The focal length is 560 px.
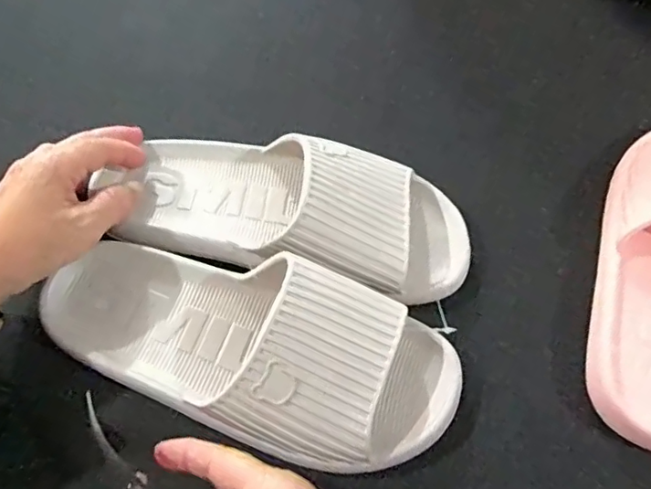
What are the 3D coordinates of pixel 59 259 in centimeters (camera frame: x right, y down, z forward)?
(-15.6, 0.9, 32.9)

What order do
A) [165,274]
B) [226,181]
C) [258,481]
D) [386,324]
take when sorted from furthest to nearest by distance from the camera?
[226,181] > [165,274] > [386,324] > [258,481]

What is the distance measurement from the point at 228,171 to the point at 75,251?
4.89 inches

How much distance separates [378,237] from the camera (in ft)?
1.155

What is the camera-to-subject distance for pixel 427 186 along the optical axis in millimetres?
408

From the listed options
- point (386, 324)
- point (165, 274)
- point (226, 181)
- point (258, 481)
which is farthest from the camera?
point (226, 181)

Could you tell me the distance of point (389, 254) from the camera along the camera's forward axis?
0.351 m

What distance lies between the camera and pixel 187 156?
1.368ft

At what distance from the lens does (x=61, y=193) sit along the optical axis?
0.330m

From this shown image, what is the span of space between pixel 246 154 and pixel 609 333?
281mm

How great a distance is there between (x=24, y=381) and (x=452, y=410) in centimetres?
25.9

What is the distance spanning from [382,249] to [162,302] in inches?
5.72

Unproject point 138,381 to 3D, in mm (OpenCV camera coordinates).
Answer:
(-113, 83, 333)

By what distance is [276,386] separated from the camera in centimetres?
30.3

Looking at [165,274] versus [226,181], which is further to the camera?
[226,181]

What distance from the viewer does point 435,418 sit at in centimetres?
33.4

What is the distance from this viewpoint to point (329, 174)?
0.352m

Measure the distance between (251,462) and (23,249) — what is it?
0.559 ft

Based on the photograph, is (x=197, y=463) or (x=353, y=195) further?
(x=353, y=195)

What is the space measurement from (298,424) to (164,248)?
0.147 m

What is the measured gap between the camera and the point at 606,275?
384mm

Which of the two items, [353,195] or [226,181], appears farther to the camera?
[226,181]

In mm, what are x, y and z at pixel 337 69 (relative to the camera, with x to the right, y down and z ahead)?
(10, -150, 491)
